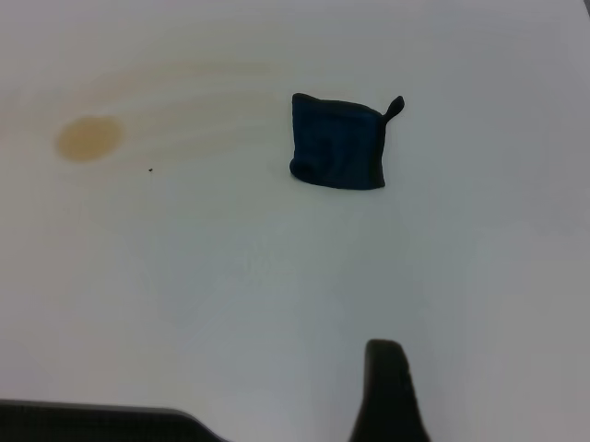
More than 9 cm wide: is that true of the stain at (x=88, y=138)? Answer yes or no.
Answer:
No.
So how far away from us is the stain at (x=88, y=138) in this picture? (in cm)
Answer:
Roughly 61.6 cm.
